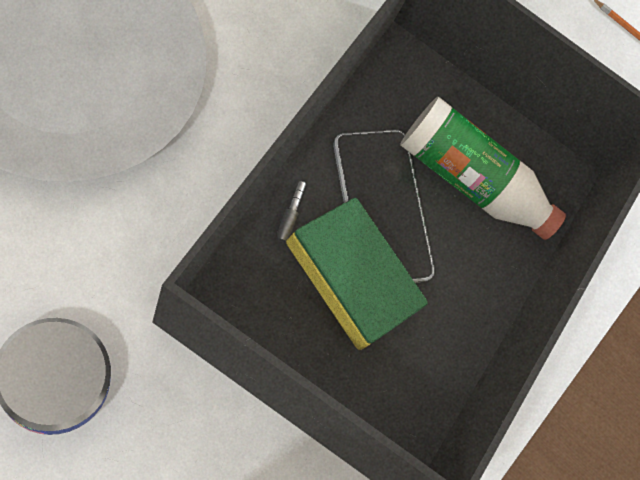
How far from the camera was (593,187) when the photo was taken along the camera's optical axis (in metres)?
0.864

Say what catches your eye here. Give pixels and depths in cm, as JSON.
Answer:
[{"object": "sponge", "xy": [356, 272], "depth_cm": 74.7}, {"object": "plug", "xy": [290, 215], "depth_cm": 77.7}]

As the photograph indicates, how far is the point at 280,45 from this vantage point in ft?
2.764

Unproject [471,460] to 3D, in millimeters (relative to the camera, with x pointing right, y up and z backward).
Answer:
(110, -161, -660)

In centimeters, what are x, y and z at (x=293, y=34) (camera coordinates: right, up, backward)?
(-2.5, 19.2, -84.9)

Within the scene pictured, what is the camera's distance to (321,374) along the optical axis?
75.3 centimetres

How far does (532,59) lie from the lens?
80.8cm

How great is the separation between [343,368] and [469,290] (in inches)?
5.45

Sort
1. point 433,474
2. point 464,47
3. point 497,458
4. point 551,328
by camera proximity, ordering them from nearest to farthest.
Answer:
point 433,474 → point 551,328 → point 497,458 → point 464,47

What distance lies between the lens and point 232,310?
0.752 m

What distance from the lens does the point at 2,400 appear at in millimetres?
661

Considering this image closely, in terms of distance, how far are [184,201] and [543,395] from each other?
356 mm

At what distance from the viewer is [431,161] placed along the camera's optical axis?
2.615 feet

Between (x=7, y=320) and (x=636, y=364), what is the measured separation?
1.245 metres

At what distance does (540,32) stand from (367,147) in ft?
0.586

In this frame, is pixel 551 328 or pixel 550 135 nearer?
pixel 551 328

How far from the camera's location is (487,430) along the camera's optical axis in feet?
2.205

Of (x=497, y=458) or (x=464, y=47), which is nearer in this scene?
(x=497, y=458)
